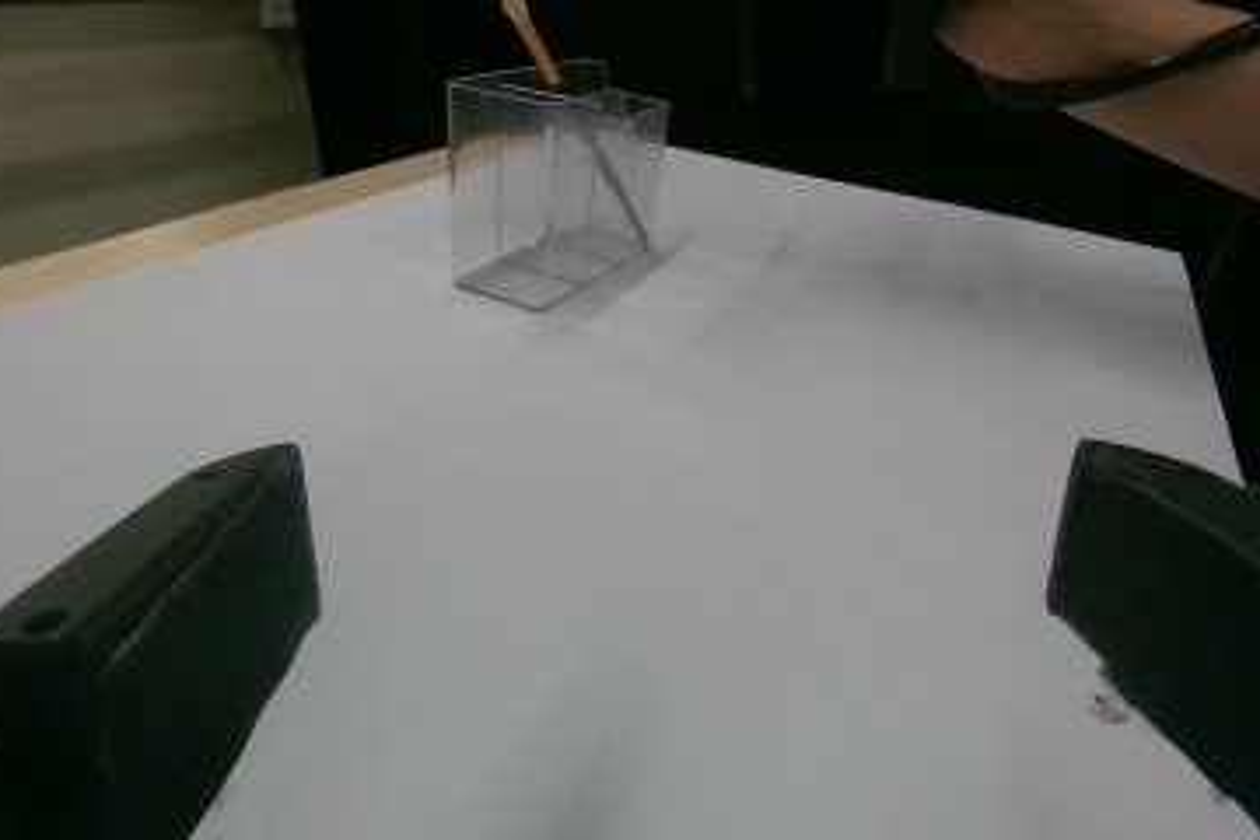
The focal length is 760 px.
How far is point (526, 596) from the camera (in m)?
0.223
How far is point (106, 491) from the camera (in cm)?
24.6
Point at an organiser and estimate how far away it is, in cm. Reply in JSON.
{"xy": [554, 194], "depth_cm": 35.1}
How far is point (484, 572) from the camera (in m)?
0.231
